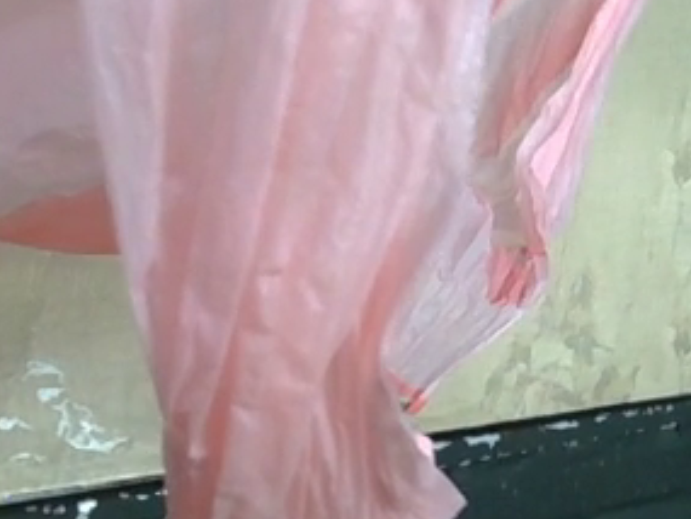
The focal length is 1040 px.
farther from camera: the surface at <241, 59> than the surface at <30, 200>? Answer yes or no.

No.

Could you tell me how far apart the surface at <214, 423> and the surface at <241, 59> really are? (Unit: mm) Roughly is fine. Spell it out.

Thirty-one millimetres.

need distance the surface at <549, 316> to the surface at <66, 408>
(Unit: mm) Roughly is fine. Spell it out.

Two hundred thirteen millimetres.

